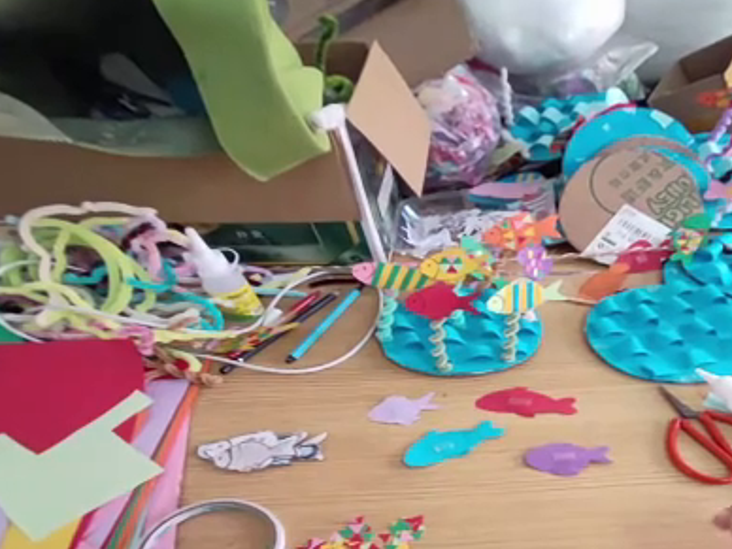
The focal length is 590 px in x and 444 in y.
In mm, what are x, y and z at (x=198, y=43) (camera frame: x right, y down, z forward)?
(-78, -151, 424)

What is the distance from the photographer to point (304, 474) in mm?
402

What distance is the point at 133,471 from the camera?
431 millimetres

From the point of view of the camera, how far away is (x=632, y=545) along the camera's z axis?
295 millimetres

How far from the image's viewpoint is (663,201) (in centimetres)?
59.4

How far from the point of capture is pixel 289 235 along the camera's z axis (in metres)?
0.676

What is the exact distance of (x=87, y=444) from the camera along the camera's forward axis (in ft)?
1.518

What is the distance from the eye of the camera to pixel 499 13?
758mm

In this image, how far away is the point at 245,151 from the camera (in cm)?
44.4

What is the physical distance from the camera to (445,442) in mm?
406

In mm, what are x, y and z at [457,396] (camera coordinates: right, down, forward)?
(69, 121, 449)

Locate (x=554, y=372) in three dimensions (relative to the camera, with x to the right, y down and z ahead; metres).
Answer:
(0.150, 0.096, 0.455)
